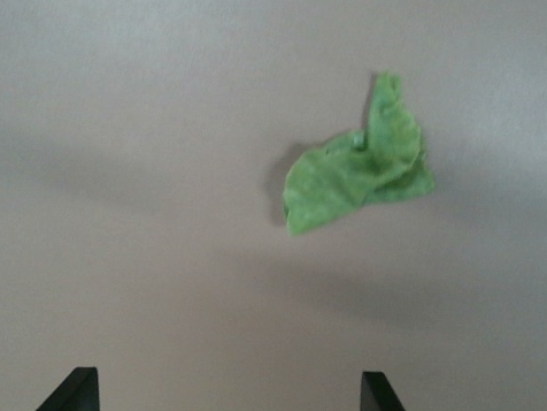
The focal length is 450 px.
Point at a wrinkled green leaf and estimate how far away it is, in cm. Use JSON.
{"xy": [371, 165], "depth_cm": 31.0}
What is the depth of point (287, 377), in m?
0.389
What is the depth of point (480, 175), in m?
0.329
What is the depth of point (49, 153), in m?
0.337
